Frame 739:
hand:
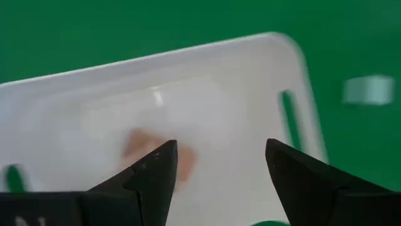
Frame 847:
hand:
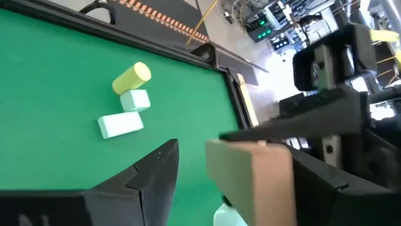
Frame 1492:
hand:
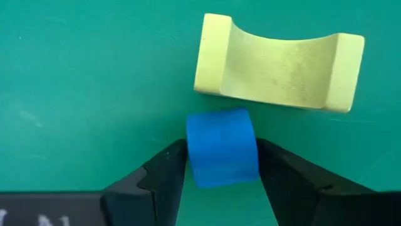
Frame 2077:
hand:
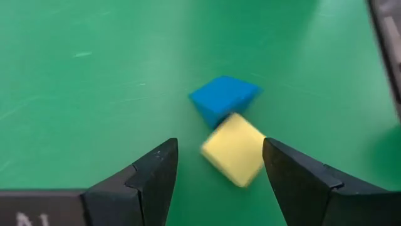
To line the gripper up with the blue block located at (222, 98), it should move 0.2 centimeters to the right and 2.3 centimeters up.
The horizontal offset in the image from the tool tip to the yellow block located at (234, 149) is 0.8 centimeters to the right.
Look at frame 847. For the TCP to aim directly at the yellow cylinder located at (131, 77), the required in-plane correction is 11.1 centimeters to the left and 0.8 centimeters up.
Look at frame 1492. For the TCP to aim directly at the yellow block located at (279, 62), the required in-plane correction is 2.4 centimeters to the right and 4.6 centimeters up.
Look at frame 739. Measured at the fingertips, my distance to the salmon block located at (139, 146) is 10.7 centimeters.
